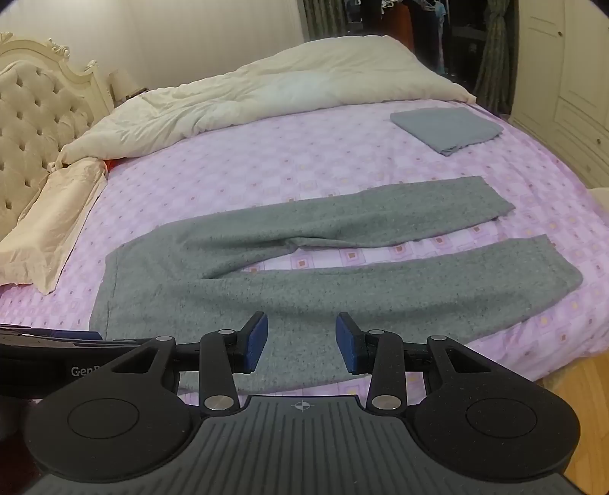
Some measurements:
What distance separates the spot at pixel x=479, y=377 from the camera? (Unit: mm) 62 mm
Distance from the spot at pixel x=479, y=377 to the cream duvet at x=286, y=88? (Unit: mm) 1083 mm
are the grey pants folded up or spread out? They're spread out on the bed with the legs apart.
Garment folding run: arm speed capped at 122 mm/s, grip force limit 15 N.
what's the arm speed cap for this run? 122 mm/s
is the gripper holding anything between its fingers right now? no, it's empty
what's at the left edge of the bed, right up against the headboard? a cream pillow
